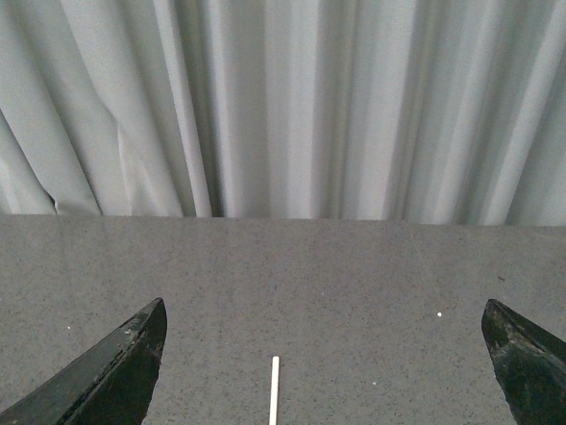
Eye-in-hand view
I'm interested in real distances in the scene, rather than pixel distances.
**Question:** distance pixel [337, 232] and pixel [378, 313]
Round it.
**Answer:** about 20 centimeters

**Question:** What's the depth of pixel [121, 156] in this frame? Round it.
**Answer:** about 66 centimeters

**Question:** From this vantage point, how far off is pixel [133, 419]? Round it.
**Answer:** about 8 centimeters

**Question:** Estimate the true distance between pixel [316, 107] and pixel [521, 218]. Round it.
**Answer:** about 44 centimeters

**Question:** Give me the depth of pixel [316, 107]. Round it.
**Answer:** about 61 centimeters

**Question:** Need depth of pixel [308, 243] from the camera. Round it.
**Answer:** about 63 centimeters

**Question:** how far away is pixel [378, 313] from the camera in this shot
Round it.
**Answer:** about 49 centimeters

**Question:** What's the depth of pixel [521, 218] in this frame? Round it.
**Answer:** about 71 centimeters

